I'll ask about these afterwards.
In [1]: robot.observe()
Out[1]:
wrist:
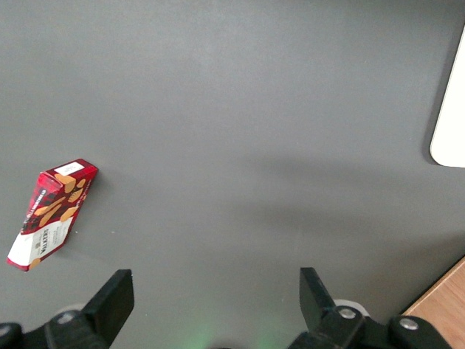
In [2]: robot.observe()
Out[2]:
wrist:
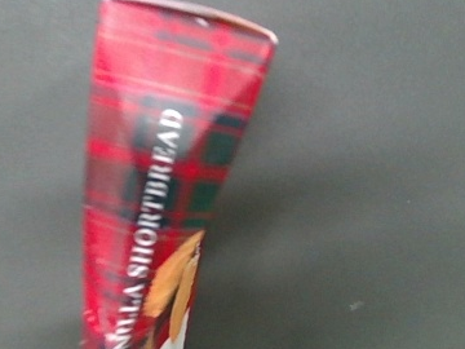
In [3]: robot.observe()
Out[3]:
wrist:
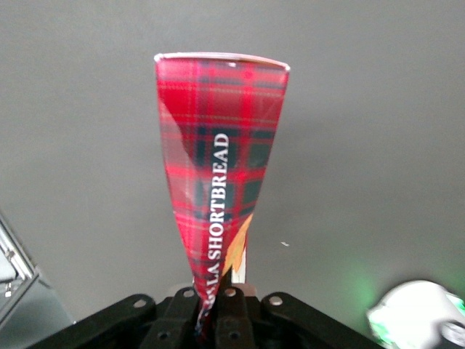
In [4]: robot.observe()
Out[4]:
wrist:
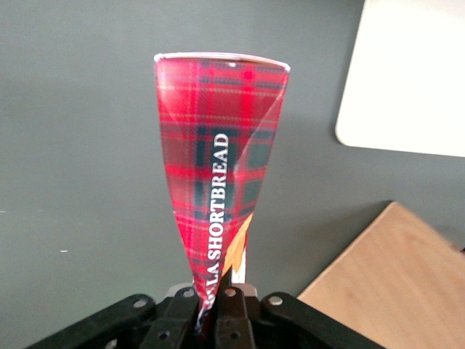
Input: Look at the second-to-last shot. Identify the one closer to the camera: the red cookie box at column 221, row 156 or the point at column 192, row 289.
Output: The red cookie box at column 221, row 156 is closest.
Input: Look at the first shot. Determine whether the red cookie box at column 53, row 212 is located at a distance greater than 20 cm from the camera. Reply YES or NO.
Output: YES
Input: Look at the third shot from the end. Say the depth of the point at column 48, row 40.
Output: Looks like 21.3 cm.
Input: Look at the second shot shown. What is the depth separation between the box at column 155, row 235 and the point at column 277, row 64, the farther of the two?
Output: Roughly 9.9 cm.
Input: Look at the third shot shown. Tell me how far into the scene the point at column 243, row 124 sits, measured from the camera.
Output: Looks like 8.8 cm.
